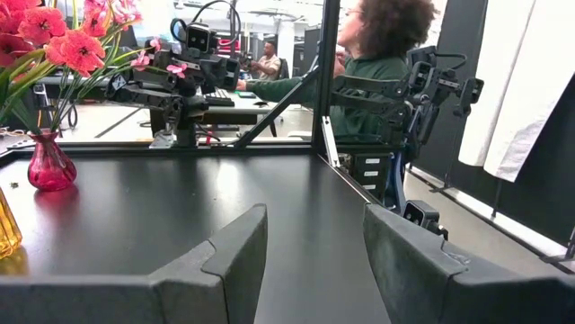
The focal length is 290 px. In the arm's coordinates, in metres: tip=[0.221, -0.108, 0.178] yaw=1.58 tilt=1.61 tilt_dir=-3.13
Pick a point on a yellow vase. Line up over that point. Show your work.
Yellow vase: at (11, 235)
Spot straight below the gripper: below the image
Error right in the image: about -0.326 m
Error up in the image: about 0.202 m
Image right, in the arm's axes = (cos(yaw), sin(yaw)) = (cos(1.58), sin(1.58)) = (-0.009, 1.000)
Image up, in the arm's axes = (-sin(yaw), cos(yaw)) = (-1.000, -0.009)
Move = error right * image right + error up * image up = -0.326 * (-0.009, 1.000) + 0.202 * (-1.000, -0.009) = (-0.199, -0.328) m
New position = tip + move = (0.221, -0.108) + (-0.199, -0.328) = (0.022, -0.436) m
Distance to move = sqrt((-0.199)^2 + (-0.328)^2) = 0.384 m
Lined up to begin with (within 0.02 m)? 0.384 >= 0.02, so no
